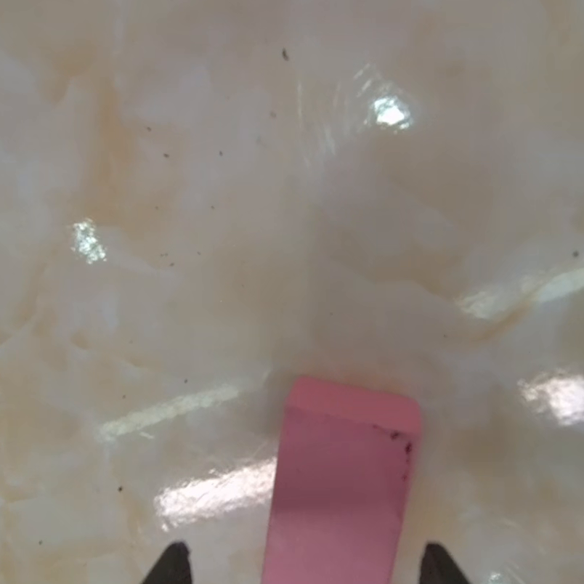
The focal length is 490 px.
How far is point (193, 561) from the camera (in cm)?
13.6
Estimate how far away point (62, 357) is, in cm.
12.9
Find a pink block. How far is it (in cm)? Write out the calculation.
Pixel: (339, 526)
Edges: (269, 513), (399, 539)
Size in the image = √((399 - 269)² + (539 - 513)²) = 133 px
Physical size ≈ 2.8 cm
Distance from the camera = focal length · physical size / size in the image = 490 · 2.8 / 133 = 10.3 cm
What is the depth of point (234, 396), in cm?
12.4
